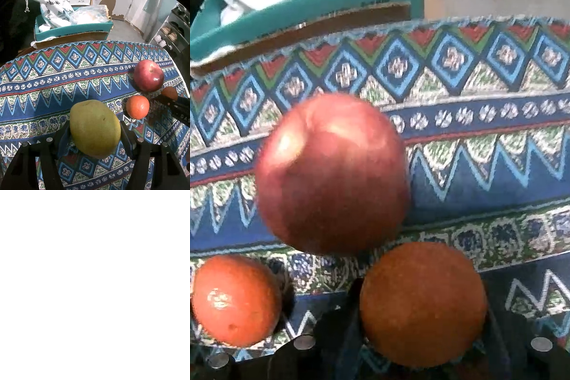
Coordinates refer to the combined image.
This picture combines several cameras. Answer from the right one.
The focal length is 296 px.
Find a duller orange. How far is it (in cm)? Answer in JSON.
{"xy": [423, 305], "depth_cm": 8.7}
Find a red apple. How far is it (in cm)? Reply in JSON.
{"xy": [332, 172], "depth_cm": 9.8}
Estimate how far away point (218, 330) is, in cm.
10.4
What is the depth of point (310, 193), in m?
0.10
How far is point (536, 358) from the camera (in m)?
0.07
